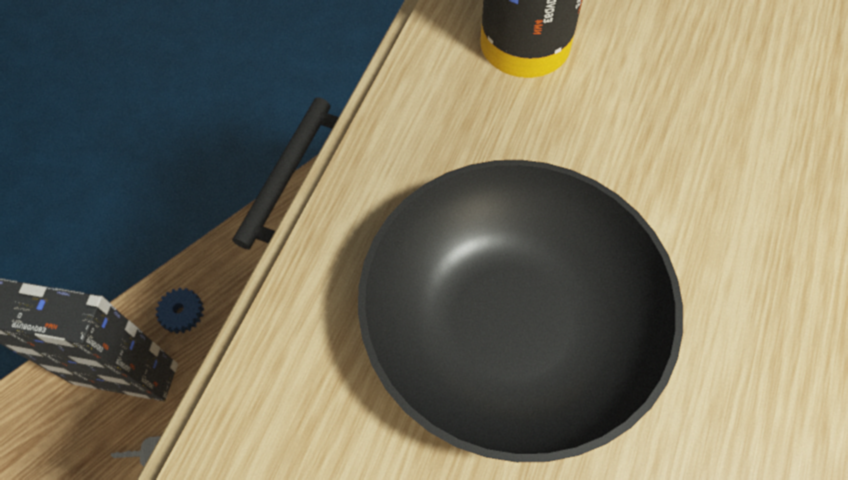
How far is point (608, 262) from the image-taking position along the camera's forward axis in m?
0.309

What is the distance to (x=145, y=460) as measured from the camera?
640 mm

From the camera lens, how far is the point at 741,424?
29.0cm

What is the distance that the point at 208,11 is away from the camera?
5.918 feet

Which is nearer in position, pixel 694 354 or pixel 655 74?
pixel 694 354

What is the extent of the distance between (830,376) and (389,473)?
0.618 ft

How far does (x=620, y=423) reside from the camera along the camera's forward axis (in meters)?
0.260

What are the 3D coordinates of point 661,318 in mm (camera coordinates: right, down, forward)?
(95, 31, 285)

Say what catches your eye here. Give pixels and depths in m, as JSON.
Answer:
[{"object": "bowl", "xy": [520, 311], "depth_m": 0.309}, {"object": "gear", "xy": [175, 304], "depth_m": 0.699}]

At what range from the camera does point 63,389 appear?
67.4cm

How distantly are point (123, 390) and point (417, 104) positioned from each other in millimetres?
449

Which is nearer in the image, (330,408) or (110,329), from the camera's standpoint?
(330,408)

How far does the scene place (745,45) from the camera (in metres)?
0.379

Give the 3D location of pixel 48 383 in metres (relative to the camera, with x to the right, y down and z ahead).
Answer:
(-0.358, 0.137, 0.677)

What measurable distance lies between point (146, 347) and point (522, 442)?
0.440 meters

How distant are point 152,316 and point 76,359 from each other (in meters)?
0.140

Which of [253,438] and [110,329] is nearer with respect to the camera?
[253,438]

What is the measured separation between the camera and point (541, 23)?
1.103ft
